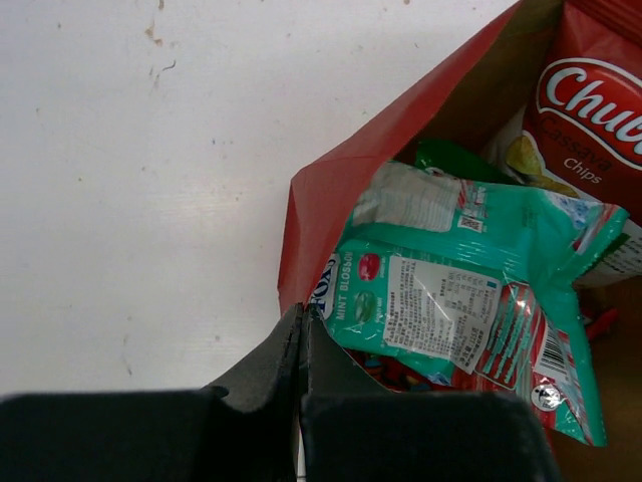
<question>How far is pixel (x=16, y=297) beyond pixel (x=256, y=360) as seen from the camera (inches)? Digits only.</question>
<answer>12.0</answer>
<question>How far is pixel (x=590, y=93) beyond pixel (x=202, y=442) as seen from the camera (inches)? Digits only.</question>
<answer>6.1</answer>
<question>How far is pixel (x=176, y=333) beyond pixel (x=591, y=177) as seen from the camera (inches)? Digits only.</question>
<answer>7.4</answer>
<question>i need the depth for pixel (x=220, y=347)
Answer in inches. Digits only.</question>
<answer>15.7</answer>
